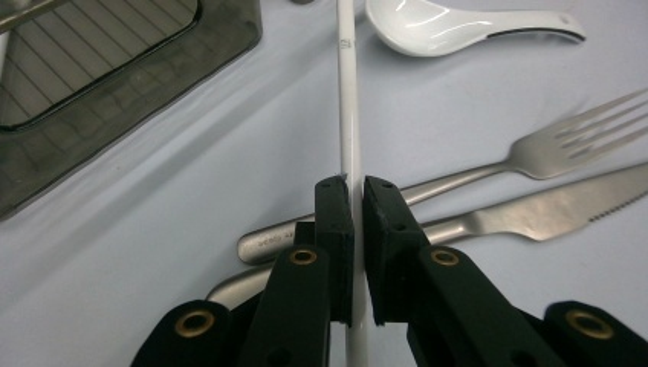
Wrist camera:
The range from the camera to the surface at x=26, y=201 is 5.3 in.
The segment joining the surface at x=141, y=279 and the surface at x=26, y=201 has a length of 2.3 in.
From the camera's viewpoint, the farther of the surface at x=141, y=279 and the surface at x=460, y=127 is the surface at x=460, y=127.
From the camera's viewpoint, the closer of the surface at x=173, y=81 and the surface at x=479, y=92 is the surface at x=173, y=81.
